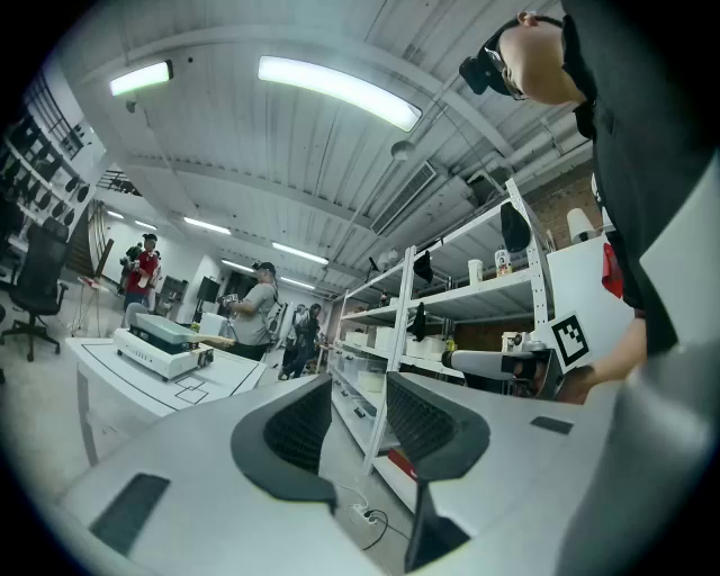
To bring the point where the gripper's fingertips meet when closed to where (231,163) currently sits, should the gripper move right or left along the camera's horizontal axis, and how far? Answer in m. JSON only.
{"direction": "left", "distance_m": 1.986}

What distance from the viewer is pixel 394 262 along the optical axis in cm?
216.0

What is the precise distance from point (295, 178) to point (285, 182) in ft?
0.772

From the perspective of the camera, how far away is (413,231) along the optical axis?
2.160 metres

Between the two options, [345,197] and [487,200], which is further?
[345,197]

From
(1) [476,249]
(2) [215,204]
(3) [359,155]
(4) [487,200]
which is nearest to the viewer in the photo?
(1) [476,249]

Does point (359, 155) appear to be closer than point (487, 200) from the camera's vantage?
No

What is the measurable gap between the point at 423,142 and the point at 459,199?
667mm

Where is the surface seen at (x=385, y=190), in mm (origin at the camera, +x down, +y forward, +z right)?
(-1263, 1960, 322)

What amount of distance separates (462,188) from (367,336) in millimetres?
1952

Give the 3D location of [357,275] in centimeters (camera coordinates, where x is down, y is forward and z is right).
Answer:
(-39.4, 442.0, -7.2)

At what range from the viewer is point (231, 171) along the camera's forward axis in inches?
73.46

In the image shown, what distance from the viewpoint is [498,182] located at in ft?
3.942

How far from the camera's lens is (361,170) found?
5.794 ft

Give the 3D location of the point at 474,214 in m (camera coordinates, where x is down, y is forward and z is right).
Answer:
(-0.815, 1.532, 1.226)

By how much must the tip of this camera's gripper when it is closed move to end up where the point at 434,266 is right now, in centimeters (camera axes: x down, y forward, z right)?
(-27.3, 135.3, 67.4)

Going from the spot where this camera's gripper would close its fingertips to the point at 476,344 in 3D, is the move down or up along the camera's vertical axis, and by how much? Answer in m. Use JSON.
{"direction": "down", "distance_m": 0.416}

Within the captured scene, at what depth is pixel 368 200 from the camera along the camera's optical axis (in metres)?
2.191

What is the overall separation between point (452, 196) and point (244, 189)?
324.6 centimetres

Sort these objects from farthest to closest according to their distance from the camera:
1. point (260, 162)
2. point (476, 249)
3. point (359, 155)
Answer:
point (260, 162)
point (359, 155)
point (476, 249)

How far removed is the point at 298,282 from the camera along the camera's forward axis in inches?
188.19

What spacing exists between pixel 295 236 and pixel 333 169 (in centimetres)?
224.0

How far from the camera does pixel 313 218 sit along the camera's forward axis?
9.502ft

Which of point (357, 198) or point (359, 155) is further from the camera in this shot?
point (357, 198)

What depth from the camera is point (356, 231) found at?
2930mm

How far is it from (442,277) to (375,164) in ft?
4.750

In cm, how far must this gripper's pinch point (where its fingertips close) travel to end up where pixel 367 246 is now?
334.3
